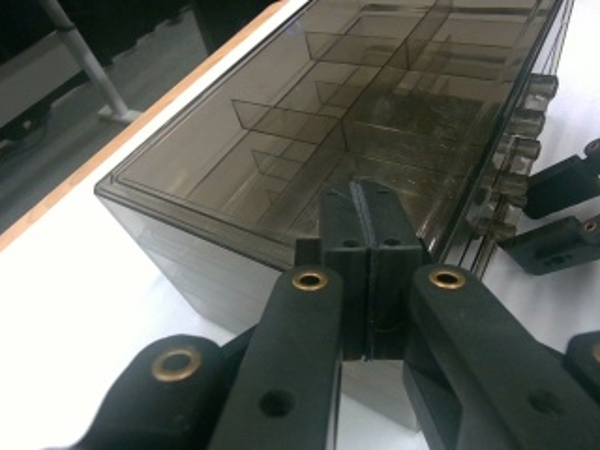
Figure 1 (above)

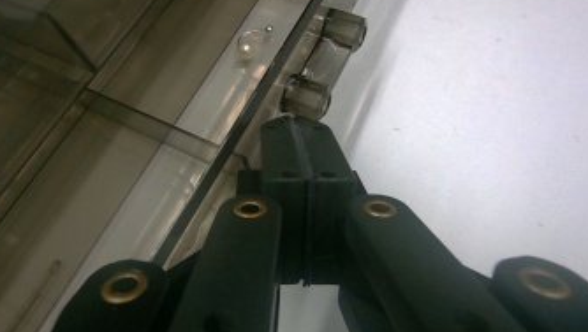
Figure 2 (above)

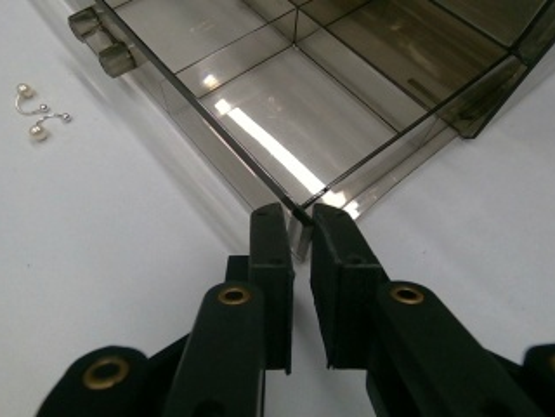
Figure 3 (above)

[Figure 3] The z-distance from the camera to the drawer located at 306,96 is 160 mm.
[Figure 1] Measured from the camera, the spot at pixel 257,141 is 216 mm away.
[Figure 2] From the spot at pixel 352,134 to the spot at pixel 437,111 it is 27 mm.
